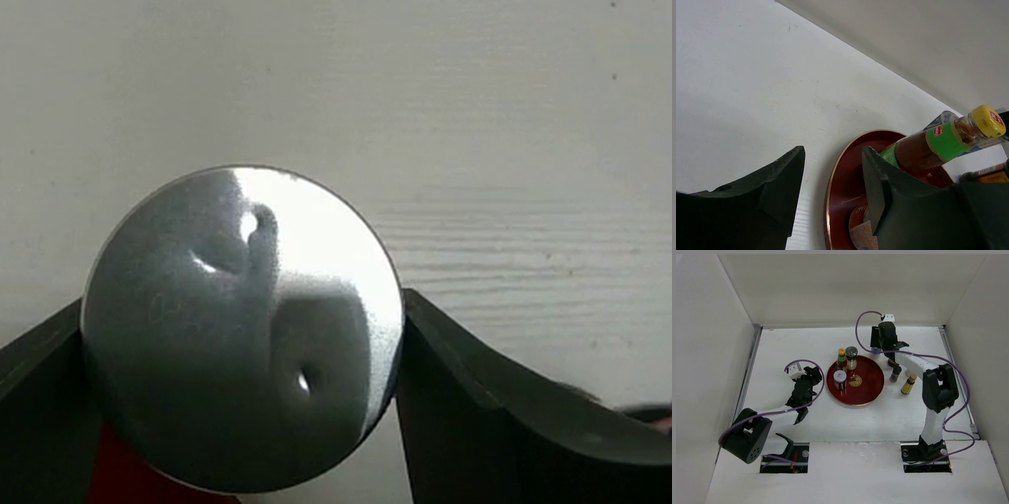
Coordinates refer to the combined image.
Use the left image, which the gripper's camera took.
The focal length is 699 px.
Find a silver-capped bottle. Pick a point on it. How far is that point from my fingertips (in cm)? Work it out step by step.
Where the fingertips would meet: at (250, 308), depth ≈ 14.9 cm
Silver-capped bottle: at (242, 324), depth ≈ 12.0 cm
Ahead = object depth - fingertip depth = 12.0 - 14.9 = -2.9 cm
Right of the fingertips ≈ 0.0 cm
Down from the fingertips ≈ -0.1 cm
Distance = sqrt(ahead^2 + right^2 + down^2) = sqrt((-2.9)^2 + 0.0^2 + (-0.1)^2) = 2.9 cm
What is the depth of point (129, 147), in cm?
29.1
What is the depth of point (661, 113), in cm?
28.4
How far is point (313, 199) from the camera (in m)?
0.127
